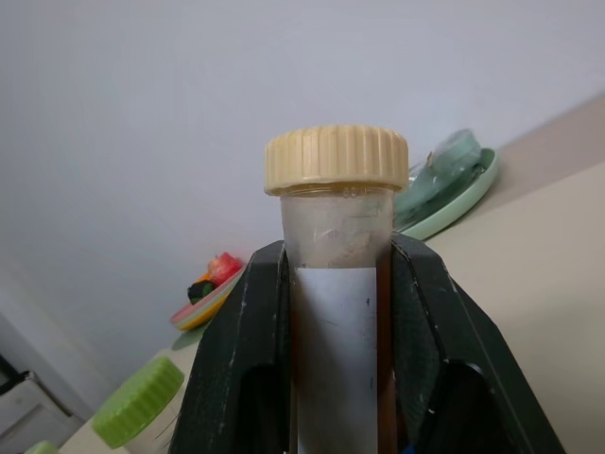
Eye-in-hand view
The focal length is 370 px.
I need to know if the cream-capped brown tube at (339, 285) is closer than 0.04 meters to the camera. nope
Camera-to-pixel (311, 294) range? approx. 0.077 meters
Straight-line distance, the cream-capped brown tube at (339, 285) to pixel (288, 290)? approx. 0.011 meters
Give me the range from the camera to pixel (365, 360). approx. 0.076 meters
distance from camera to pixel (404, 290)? approx. 0.074 meters
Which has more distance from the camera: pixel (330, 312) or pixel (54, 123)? pixel (54, 123)
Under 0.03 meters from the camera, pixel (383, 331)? nope
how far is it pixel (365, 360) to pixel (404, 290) approx. 0.016 meters
